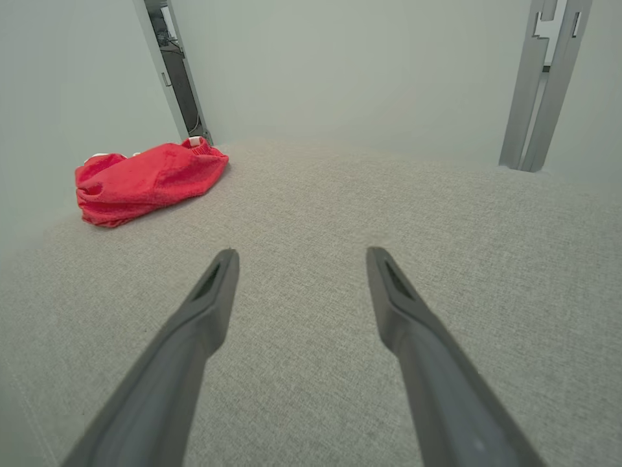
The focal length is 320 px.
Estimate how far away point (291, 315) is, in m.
0.231
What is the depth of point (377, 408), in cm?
17.2
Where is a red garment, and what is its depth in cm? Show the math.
Position in the image: (126, 187)
Edge pixels: (77, 196), (223, 169)
Span in the image = √((223 - 77)² + (196 - 169)²) = 148 px
Actual span ≈ 18.2 cm
Depth = focal length × actual span / span in the image = 320 × 18.2 / 148 = 39.4 cm
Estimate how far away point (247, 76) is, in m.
0.962
